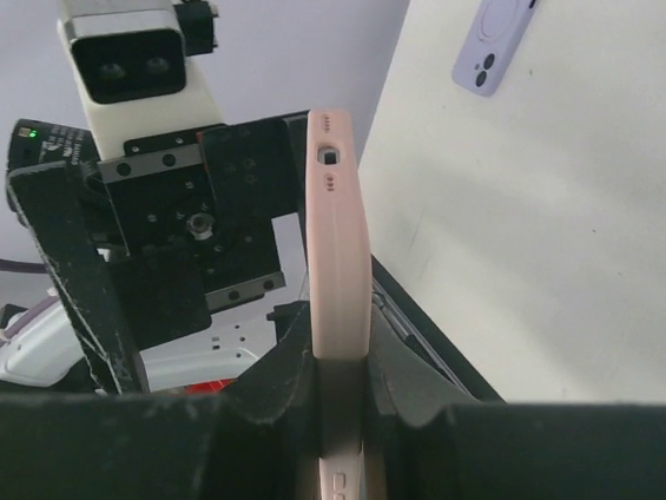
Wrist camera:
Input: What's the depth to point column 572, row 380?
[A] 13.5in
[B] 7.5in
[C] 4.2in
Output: A
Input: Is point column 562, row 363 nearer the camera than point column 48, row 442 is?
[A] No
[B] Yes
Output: A
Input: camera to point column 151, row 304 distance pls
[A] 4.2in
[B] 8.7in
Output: B
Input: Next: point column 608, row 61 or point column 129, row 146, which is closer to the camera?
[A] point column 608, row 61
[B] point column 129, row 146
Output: B
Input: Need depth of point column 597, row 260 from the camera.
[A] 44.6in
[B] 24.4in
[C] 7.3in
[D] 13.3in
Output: D
